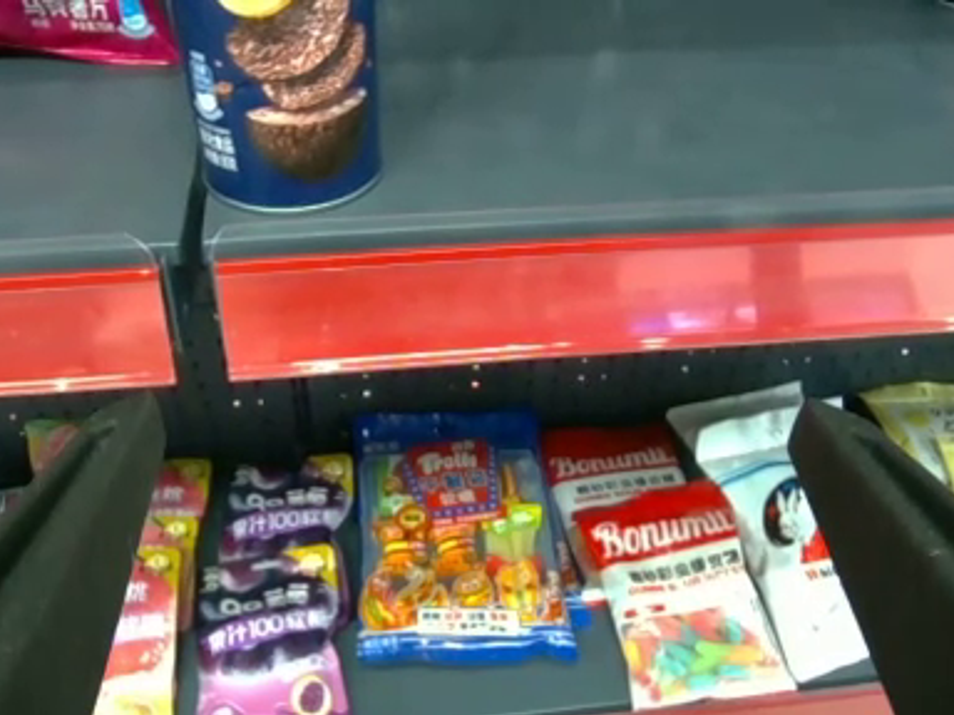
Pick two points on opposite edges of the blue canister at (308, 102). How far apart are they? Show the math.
Physical span ≈ 5.9 cm
Edges: (196, 107), (377, 99)
Apparent span = sqrt((377 - 196)^2 + (107 - 99)^2) = 181 px
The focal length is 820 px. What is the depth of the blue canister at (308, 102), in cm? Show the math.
Depth = focal length * physical span / apparent span = 820 * 5.9 / 181 = 26.7 cm
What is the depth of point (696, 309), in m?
0.28
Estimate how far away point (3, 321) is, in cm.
27.1
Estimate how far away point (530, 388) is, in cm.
75.1
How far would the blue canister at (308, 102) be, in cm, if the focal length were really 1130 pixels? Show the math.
Depth = focal length * physical span / apparent span = 1130 * 5.9 / 181 = 36.8 cm
